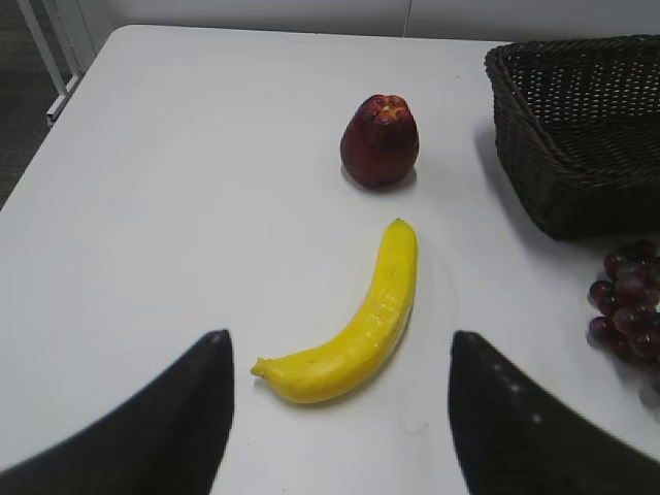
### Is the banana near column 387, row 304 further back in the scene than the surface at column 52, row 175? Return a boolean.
false

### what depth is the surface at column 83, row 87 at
Approximately 0.607 meters.

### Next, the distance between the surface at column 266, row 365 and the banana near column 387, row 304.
It's about 0.096 meters.

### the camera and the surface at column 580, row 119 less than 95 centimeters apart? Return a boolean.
true

